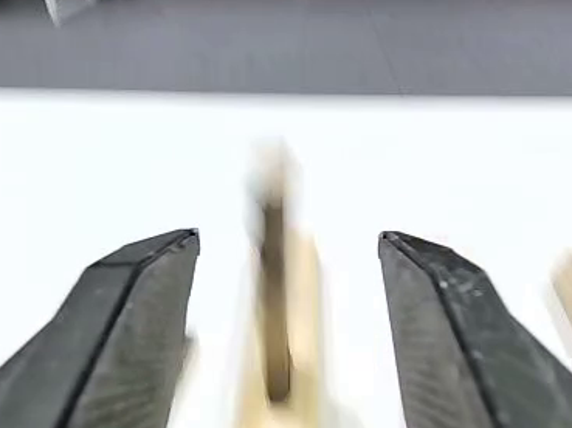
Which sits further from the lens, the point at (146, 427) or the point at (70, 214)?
The point at (70, 214).
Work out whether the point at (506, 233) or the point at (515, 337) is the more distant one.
The point at (506, 233).
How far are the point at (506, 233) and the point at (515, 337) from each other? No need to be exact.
0.28 metres.
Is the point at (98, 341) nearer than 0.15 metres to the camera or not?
Yep.
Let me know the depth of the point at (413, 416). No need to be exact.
0.07 metres.
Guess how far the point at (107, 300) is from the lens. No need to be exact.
0.07 metres.
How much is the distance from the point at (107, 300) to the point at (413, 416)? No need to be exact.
0.05 metres.
